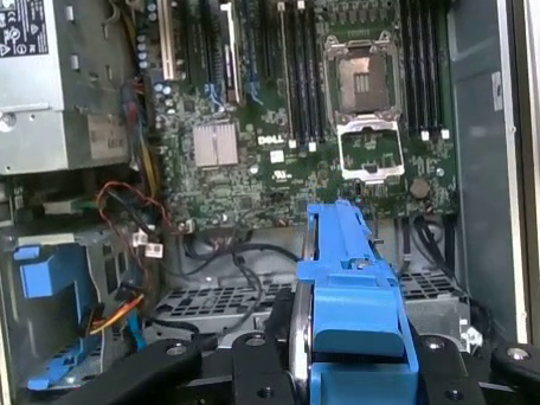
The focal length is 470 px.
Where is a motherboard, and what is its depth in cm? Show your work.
Position in the image: (294, 62)
Edge pixels: (150, 90), (447, 67)
Size in the image = √((447 - 150)² + (90 - 67)²) = 298 px
True size ≈ 31.1 cm
Depth = focal length × true size / size in the image = 470 × 31.1 / 298 = 49.1 cm
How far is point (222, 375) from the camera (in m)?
0.108
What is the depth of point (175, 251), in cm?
51.5
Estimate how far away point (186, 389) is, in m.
0.102
